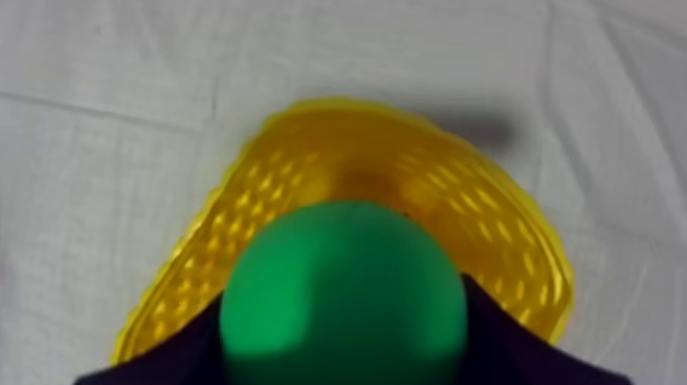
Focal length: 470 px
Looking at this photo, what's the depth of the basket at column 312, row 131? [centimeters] It's 21.3cm away.
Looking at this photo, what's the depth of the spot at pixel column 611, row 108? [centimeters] It's 32.0cm away.
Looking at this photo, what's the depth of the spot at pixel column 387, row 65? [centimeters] It's 32.1cm away.
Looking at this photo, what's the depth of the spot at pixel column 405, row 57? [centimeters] It's 32.2cm away.
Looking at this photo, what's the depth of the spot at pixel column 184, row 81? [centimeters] It's 31.7cm away.
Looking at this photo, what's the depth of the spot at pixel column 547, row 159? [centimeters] It's 31.6cm away.
